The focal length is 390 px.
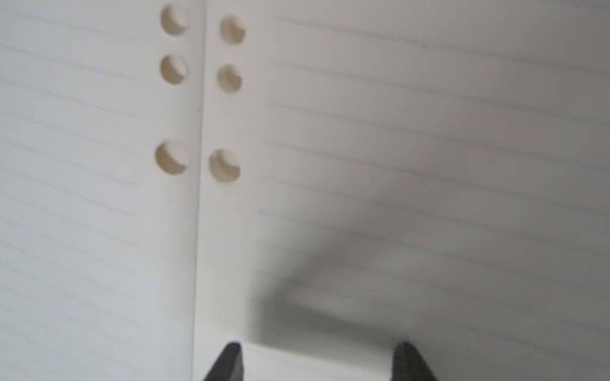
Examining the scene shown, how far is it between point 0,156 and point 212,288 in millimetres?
66

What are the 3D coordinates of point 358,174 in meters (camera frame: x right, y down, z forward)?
(0.012, -0.004, 0.086)

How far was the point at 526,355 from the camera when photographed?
9.4 cm

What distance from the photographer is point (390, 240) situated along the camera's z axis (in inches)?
3.57

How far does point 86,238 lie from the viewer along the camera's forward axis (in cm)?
11.2

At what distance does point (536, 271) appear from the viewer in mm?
85

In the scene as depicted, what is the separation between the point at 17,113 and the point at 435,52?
0.103 m

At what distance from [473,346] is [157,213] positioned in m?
0.082

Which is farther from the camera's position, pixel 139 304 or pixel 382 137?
pixel 139 304

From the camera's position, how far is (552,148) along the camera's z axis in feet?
0.244

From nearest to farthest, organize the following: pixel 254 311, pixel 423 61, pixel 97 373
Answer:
1. pixel 423 61
2. pixel 254 311
3. pixel 97 373

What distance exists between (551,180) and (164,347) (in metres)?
0.108

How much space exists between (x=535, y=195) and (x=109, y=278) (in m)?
0.109

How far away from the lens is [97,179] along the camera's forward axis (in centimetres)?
10.3

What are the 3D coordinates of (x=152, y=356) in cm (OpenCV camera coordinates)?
(-4.4, 4.4, 12.3)

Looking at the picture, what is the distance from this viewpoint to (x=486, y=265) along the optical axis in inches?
3.45

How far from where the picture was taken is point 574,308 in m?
0.087

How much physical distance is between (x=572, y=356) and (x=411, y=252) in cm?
4.2

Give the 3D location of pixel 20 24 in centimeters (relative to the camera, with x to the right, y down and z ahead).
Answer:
(-6.7, -3.7, 9.0)

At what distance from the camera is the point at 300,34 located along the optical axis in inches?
3.01

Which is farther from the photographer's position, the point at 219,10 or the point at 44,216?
the point at 44,216

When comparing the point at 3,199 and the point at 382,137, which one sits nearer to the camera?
the point at 382,137

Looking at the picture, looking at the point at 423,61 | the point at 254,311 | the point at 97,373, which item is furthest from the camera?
the point at 97,373
